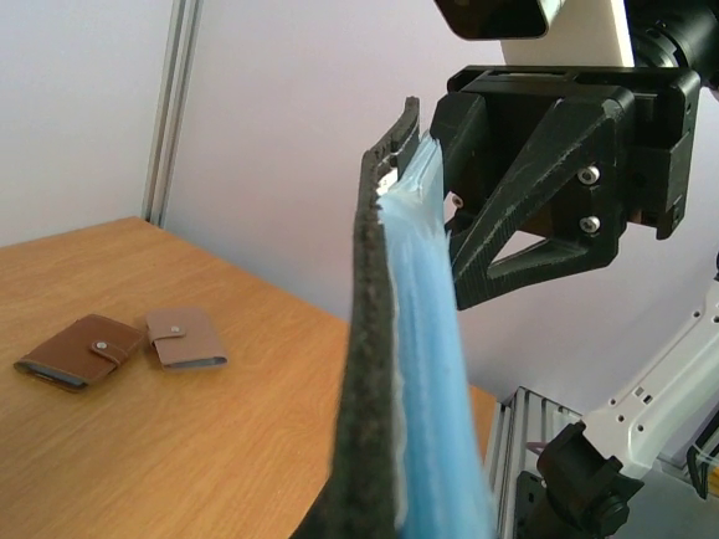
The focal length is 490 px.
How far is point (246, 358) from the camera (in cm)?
63.1
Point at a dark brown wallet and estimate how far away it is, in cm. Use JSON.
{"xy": [78, 357], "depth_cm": 50.8}
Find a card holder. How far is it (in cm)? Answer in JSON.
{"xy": [183, 335], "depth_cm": 59.4}
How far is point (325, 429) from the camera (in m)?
0.57
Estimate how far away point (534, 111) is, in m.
0.18
